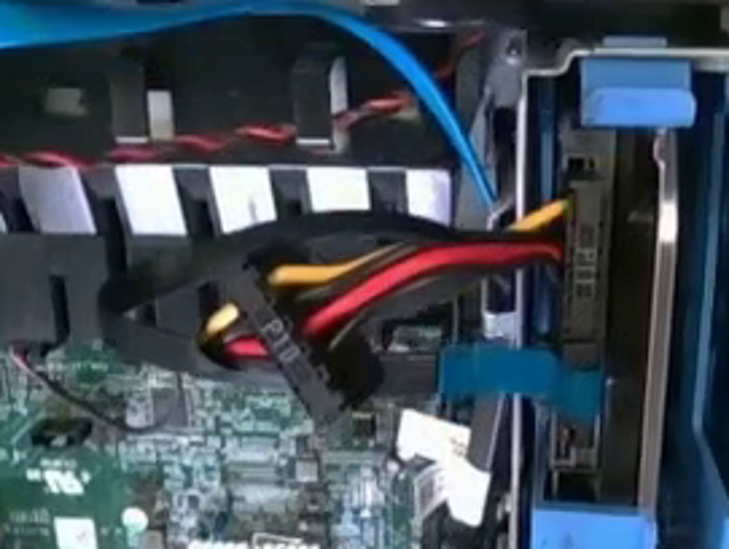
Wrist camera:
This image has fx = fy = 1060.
lens-to-surface at (391, 39) distance (millimeters):
197
viewer distance to the disk at (603, 351) (millimeters):
172
more distant of the surface at (4, 17) / the surface at (386, 125):
surface at (386, 125)
camera range to the surface at (377, 509) (millimeters):
339
nearer the camera, the surface at (407, 9) or the surface at (127, 173):
surface at (407, 9)
